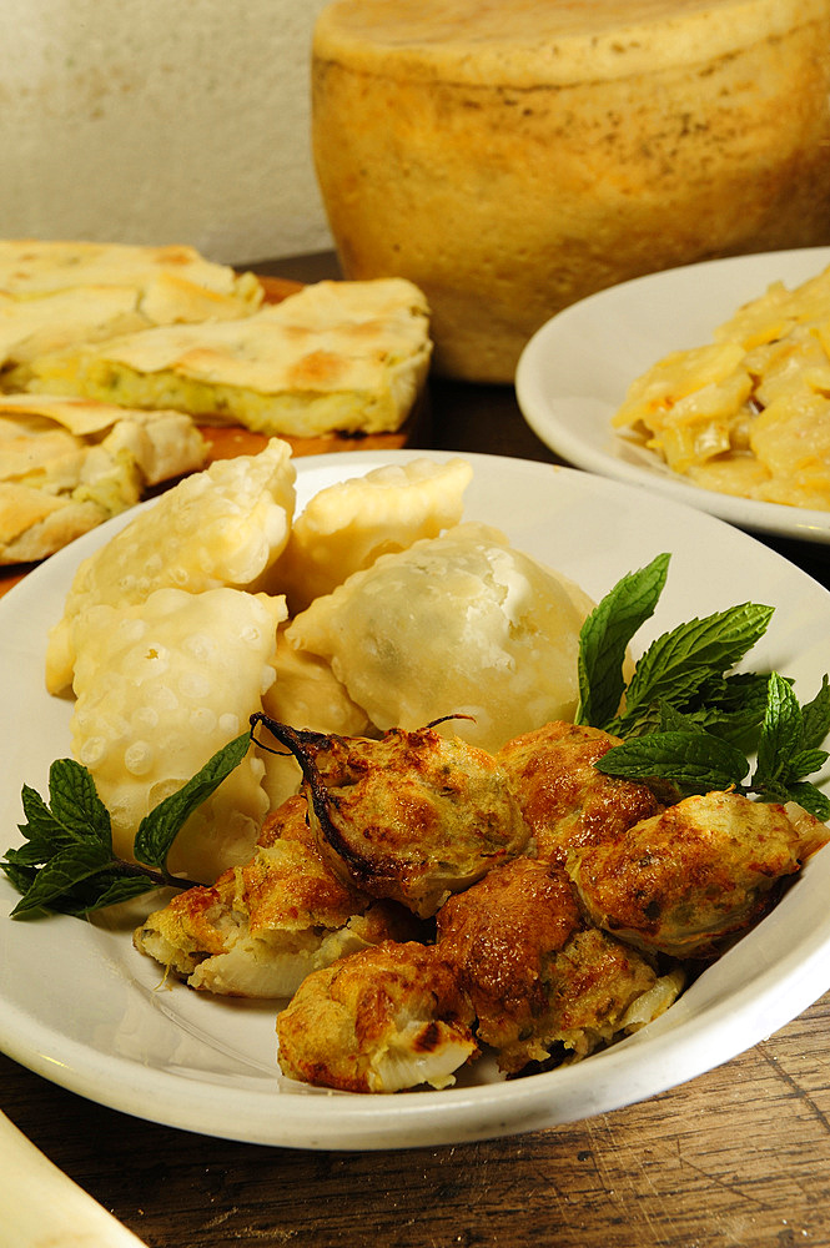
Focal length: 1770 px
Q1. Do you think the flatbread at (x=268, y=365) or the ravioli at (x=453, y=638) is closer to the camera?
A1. The ravioli is in front.

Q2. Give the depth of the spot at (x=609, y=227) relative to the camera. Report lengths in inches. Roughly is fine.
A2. Approximately 27 inches.

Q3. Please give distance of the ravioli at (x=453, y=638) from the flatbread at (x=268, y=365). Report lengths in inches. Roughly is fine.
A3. Just about 11 inches.

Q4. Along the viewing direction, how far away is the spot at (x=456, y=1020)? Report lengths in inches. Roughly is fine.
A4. Depth: 14 inches.

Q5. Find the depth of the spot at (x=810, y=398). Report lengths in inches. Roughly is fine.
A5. It's roughly 22 inches from the lens.

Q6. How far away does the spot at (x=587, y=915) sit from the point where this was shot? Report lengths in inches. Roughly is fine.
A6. Close to 15 inches.

